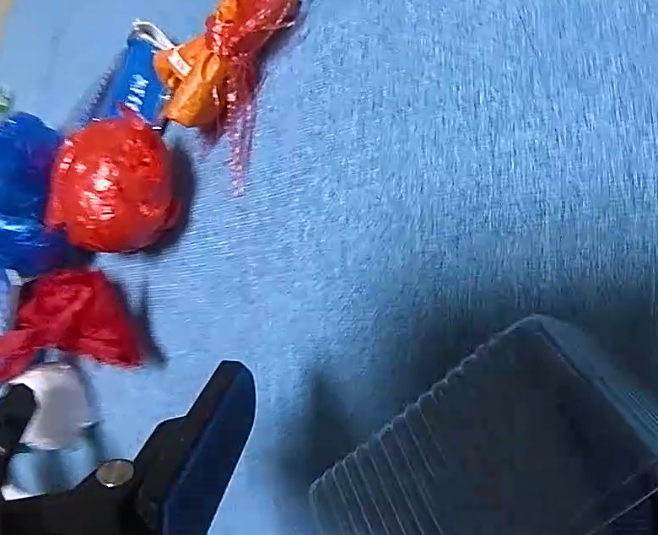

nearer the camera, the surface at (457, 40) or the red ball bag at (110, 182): the surface at (457, 40)
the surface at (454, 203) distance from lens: 4.5 inches
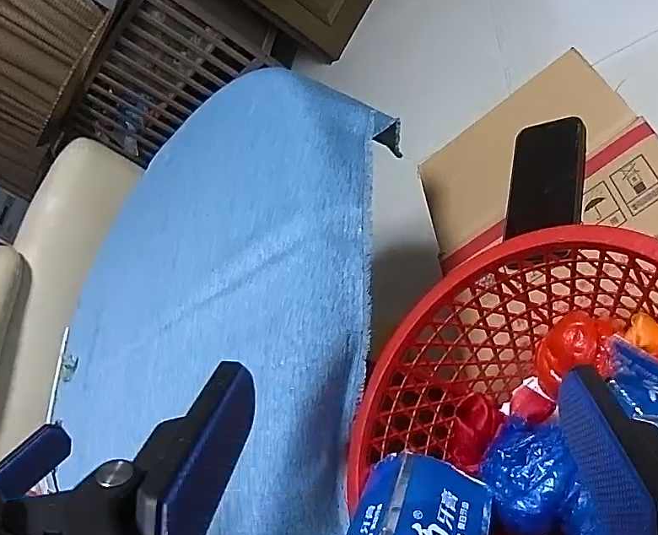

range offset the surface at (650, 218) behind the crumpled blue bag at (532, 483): 4.4 inches
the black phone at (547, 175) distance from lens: 18.3 inches
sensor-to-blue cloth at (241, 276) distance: 18.4 inches
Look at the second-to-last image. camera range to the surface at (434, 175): 4.6 inches
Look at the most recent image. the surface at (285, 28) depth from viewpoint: 79.2 inches
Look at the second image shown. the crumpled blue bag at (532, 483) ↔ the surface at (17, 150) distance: 171.2 inches
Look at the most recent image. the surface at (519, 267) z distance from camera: 12.7 inches
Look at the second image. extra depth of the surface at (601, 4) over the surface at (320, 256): 27.0 inches
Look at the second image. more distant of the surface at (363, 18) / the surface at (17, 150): the surface at (17, 150)
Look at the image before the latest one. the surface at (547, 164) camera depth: 4.0 inches
